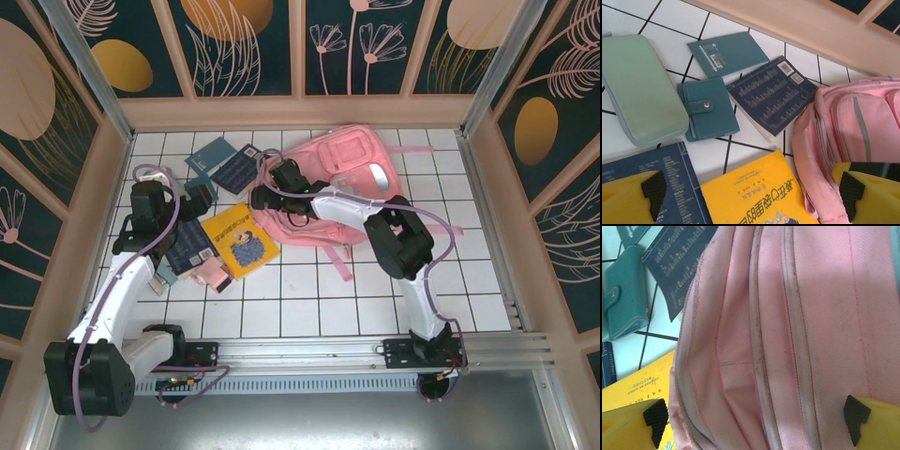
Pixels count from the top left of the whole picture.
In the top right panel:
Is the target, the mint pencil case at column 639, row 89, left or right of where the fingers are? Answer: Left
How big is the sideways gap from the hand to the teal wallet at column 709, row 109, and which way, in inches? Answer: 2.6 inches to the left
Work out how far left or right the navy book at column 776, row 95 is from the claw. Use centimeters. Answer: 5.0 centimeters to the right
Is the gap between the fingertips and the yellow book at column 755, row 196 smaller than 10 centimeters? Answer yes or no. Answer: No
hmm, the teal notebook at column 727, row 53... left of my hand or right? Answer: Left
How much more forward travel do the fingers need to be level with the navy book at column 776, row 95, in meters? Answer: Approximately 0.277 meters
